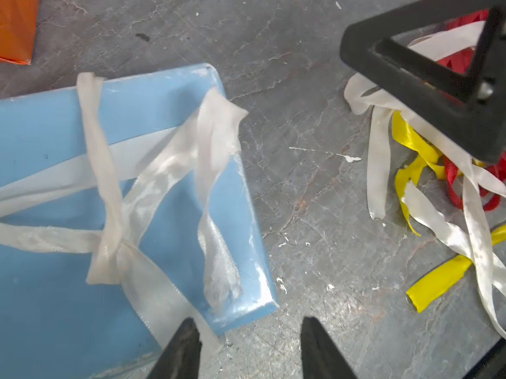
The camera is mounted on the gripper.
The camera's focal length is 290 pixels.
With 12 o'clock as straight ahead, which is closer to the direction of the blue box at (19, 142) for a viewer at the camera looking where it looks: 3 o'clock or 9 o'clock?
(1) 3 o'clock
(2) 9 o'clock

(2) 9 o'clock

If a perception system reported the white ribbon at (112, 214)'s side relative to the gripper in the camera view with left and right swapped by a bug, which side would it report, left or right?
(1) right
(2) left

(1) right

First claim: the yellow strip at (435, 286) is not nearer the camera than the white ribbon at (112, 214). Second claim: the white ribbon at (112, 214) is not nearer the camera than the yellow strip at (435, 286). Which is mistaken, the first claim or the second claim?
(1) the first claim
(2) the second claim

(2) the second claim

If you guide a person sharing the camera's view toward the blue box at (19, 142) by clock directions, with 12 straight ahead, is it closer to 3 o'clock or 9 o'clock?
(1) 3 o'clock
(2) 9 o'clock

(2) 9 o'clock

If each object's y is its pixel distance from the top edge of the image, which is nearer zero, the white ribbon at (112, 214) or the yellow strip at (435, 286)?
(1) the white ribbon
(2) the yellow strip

(1) the white ribbon

